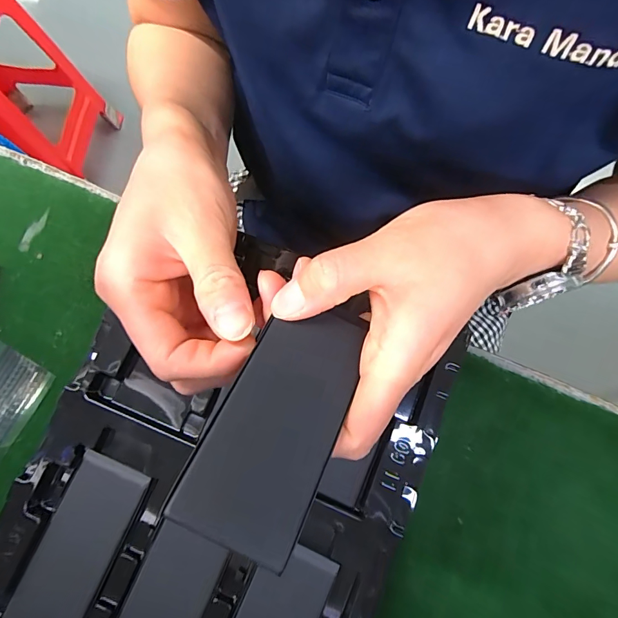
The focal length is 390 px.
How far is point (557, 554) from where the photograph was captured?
272 mm

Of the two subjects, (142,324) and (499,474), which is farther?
(499,474)

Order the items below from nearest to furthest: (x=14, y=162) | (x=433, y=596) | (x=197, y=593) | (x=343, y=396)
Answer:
(x=343, y=396), (x=197, y=593), (x=433, y=596), (x=14, y=162)

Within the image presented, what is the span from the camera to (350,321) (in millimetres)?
169

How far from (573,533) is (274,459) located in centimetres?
26.5

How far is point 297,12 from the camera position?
0.193m

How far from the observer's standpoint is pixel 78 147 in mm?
1109

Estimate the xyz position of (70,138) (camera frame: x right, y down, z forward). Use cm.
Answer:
(-64.1, -45.6, 108.2)

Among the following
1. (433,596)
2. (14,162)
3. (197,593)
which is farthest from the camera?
(14,162)

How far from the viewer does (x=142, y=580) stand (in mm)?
218

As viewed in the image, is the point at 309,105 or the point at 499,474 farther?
the point at 499,474

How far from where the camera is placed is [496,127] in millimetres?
202

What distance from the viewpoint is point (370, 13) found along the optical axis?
0.182 meters

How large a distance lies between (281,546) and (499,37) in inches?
8.60

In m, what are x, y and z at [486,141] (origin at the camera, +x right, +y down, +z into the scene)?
(0.095, -0.089, 0.212)

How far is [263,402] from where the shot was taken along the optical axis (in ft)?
0.489

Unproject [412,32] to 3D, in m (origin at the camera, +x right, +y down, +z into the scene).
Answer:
(0.047, -0.126, 0.183)

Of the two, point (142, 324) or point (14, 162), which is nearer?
point (142, 324)

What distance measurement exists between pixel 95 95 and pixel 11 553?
4.153 ft

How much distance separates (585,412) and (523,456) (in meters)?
0.059

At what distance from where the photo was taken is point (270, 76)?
0.219m

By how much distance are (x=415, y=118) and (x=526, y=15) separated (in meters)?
0.060

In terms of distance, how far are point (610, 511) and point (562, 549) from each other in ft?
0.149
